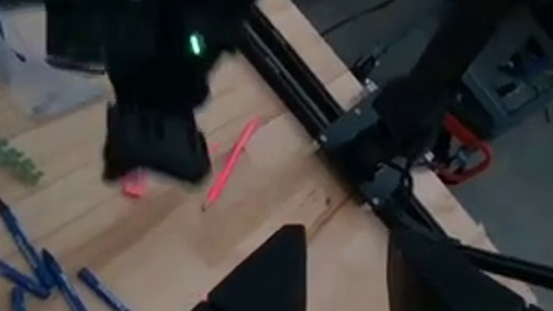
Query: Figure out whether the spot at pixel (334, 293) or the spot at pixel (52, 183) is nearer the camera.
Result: That would be the spot at pixel (52, 183).
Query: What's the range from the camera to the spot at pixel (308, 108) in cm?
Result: 81.4 centimetres.
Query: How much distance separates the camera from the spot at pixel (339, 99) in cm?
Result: Its depth is about 88.4 centimetres.
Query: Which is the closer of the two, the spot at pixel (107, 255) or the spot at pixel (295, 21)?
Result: Going with the spot at pixel (107, 255).
